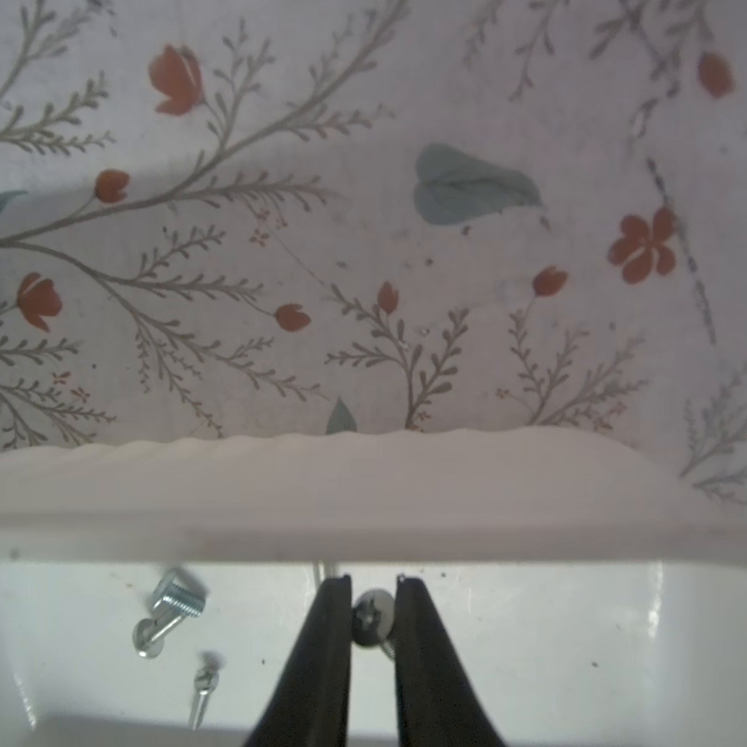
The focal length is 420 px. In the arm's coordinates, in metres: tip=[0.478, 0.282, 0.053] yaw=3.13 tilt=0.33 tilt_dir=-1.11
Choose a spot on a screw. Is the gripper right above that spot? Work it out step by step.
Screw: at (372, 618)
Spot straight below the gripper: (374, 604)
Error right in the picture ≈ -0.001 m
Error up in the picture ≈ -0.003 m
Picture right, in the arm's axes = (cos(yaw), sin(yaw)) = (cos(3.13), sin(3.13)) = (-1.000, 0.012)
Picture up, in the arm's axes = (-sin(yaw), cos(yaw)) = (-0.012, -1.000)
Move = error right × picture right + error up × picture up = -0.001 × (-1.000, 0.012) + (-0.003) × (-0.012, -1.000) = (0.001, 0.003) m
Target = tip + move = (0.478, 0.282) + (0.001, 0.003) = (0.479, 0.285) m
Distance to move = √(0.001² + 0.003²) = 0.003 m
Lined up (within 0.02 m)? 0.003 < 0.02, so yes
